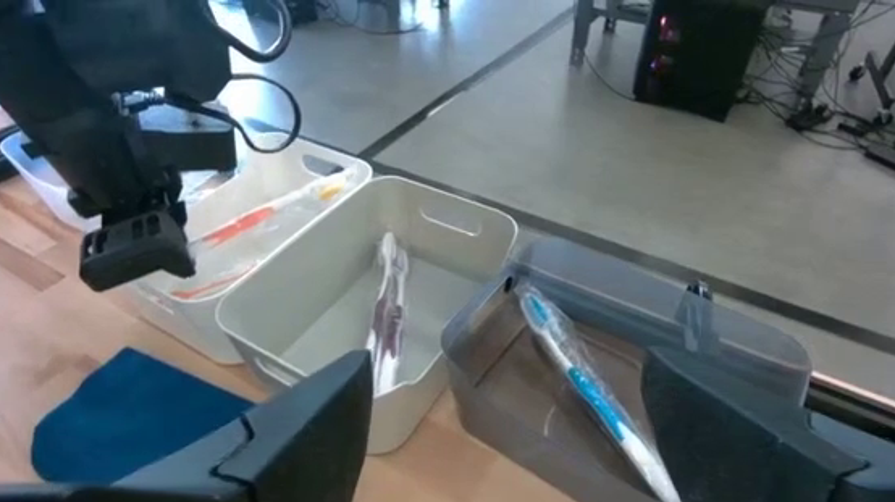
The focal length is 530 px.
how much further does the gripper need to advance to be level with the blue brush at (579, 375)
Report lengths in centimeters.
Looks like 22 cm.

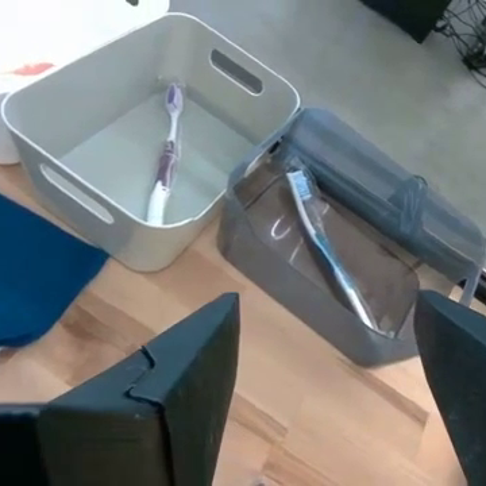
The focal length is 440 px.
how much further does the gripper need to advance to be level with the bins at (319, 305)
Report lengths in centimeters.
Looks like 19 cm.

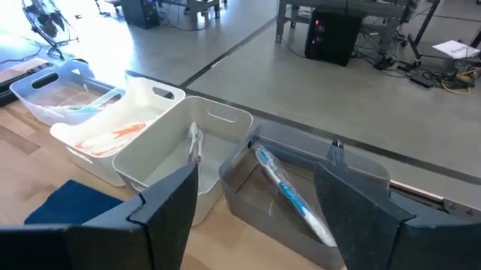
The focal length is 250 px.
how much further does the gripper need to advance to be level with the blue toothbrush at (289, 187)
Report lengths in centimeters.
Looks like 21 cm.

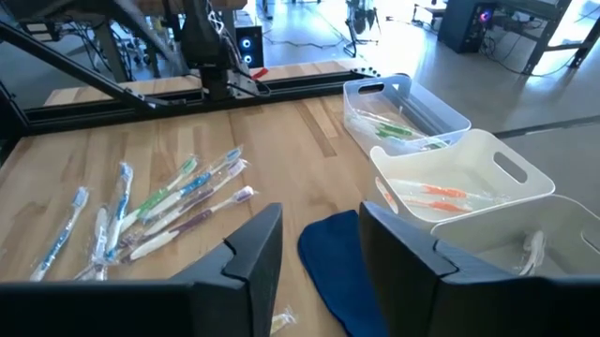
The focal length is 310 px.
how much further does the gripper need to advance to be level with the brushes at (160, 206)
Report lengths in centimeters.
Looks like 28 cm.

